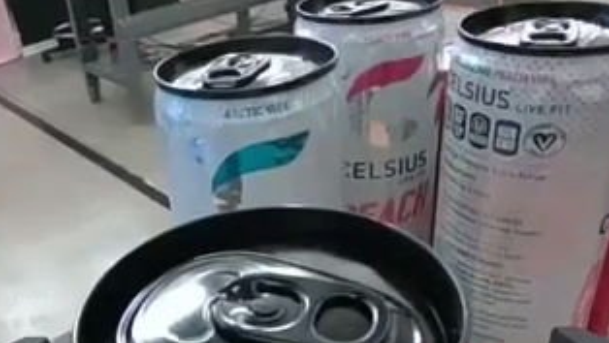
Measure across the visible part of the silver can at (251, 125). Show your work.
True span ≈ 5.2 cm
Edges: (161, 132), (344, 119)
Apparent span = √((344 - 161)² + (132 - 119)²) = 183 px
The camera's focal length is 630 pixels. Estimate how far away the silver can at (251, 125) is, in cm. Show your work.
Depth = focal length × true span / apparent span = 630 × 5.2 / 183 = 17.9 cm
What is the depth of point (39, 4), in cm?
432.7
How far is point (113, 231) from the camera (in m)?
2.437
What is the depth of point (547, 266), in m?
0.201
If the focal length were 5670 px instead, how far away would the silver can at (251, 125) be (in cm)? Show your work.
Depth = focal length × true span / apparent span = 5670 × 5.2 / 183 = 161.1 cm
